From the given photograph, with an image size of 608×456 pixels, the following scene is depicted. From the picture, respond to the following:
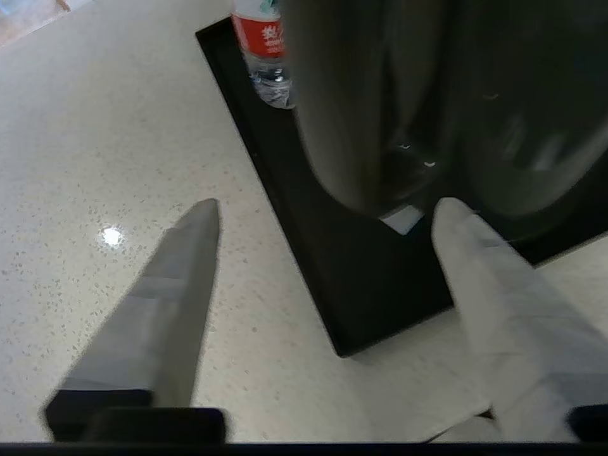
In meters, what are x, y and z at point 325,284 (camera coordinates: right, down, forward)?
(0.015, 0.041, 0.296)

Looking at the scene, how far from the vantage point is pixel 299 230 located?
319mm

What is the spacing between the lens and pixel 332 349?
0.917 feet

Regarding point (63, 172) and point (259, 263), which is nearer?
point (259, 263)

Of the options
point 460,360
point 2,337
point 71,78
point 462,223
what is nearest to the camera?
point 462,223

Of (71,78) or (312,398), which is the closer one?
(312,398)

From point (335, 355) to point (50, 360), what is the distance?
22.5 cm

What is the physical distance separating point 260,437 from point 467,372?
140 mm

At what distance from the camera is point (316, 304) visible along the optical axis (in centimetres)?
28.8

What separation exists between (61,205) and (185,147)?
0.13 metres

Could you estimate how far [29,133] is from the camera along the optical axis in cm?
43.4

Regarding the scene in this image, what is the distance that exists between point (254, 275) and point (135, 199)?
14.2cm

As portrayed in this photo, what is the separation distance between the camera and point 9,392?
30.8cm

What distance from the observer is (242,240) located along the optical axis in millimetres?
327

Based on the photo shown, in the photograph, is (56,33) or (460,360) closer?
(460,360)

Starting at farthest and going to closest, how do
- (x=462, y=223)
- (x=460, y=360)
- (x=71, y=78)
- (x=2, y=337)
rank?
(x=71, y=78) → (x=2, y=337) → (x=460, y=360) → (x=462, y=223)

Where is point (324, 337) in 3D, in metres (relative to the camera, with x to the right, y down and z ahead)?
(0.014, 0.076, 0.284)

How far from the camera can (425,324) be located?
0.905ft

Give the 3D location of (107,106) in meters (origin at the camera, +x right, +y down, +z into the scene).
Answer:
(-0.209, -0.129, 0.429)

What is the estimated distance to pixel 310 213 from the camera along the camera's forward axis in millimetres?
323

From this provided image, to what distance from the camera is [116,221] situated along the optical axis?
35.9 cm

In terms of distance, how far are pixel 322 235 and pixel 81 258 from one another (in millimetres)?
213

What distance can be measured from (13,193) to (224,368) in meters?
0.29
